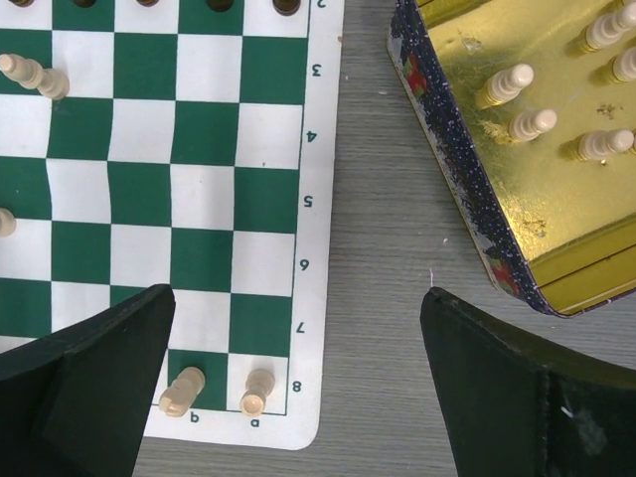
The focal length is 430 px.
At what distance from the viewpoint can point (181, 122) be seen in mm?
243

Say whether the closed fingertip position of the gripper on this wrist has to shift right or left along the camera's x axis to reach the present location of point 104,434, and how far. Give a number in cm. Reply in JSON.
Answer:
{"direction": "left", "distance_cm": 4.1}

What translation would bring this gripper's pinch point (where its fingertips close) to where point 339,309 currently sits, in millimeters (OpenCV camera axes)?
(21, 22, 105)

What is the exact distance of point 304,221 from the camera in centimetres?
24.8

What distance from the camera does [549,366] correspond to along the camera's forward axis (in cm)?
7.8

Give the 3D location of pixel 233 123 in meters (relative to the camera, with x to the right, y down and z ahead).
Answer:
(-0.048, -0.065, 0.243)

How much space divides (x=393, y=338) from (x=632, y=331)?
0.451ft

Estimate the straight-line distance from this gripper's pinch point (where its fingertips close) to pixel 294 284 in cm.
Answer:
10.3

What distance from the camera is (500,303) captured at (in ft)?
0.83

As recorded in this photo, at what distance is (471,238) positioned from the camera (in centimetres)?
24.9

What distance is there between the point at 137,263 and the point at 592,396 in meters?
0.24

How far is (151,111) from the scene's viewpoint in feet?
0.80

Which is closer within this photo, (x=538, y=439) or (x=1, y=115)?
(x=538, y=439)

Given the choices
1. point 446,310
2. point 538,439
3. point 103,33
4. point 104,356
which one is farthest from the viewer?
point 103,33

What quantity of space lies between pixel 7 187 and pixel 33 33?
0.297 ft

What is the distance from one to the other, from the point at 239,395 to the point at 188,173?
0.446ft

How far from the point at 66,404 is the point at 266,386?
0.18m

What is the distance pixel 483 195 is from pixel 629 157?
4.24 inches

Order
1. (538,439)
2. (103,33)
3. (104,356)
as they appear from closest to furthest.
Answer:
(538,439), (104,356), (103,33)

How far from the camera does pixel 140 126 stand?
244 mm

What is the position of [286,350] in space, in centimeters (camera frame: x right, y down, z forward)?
(-1.9, 6.7, 25.5)

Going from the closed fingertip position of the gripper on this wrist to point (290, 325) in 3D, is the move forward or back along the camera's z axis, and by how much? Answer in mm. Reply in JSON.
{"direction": "forward", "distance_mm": 105}

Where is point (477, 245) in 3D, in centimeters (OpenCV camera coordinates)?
(9.0, 0.4, 24.5)

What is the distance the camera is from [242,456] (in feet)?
0.86

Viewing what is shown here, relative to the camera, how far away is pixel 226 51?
24.0 cm

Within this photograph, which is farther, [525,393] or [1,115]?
[1,115]

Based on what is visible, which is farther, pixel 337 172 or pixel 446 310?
pixel 337 172
